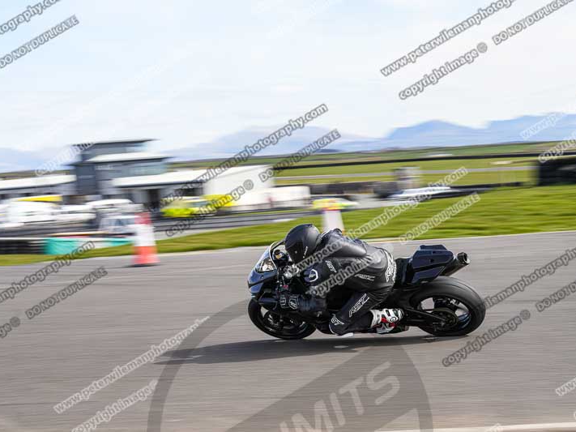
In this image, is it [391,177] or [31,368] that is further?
[391,177]

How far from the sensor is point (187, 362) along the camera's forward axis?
227 inches

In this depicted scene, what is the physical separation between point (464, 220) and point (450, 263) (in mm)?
10264

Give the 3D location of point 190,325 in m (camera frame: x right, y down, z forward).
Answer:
(-1.14, 1.29, 7.17)

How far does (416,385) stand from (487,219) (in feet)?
37.1

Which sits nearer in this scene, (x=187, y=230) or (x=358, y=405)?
(x=358, y=405)

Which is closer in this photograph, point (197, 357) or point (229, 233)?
point (197, 357)

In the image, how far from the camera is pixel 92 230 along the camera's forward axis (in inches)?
1253

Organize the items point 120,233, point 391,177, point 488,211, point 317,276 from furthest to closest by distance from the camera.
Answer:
1. point 391,177
2. point 120,233
3. point 488,211
4. point 317,276

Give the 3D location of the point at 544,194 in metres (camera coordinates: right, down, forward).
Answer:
(7.94, -0.68, 18.79)

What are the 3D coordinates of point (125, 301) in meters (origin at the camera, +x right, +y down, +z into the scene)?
(-2.34, 1.24, 8.79)

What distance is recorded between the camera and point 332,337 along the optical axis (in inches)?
247

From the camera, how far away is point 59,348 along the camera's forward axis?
6.56 metres

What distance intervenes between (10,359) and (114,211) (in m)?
29.9

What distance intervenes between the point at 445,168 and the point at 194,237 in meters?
63.7

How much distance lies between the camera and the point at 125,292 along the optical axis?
9.56 meters

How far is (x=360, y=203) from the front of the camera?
37.3 meters

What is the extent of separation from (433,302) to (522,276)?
10.3 ft

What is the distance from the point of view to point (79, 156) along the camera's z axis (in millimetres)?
51371

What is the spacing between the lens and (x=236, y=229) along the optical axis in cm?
1869

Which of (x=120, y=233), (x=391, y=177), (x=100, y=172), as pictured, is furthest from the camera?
(x=391, y=177)

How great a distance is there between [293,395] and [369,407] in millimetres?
643

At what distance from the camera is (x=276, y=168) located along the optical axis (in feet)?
71.4
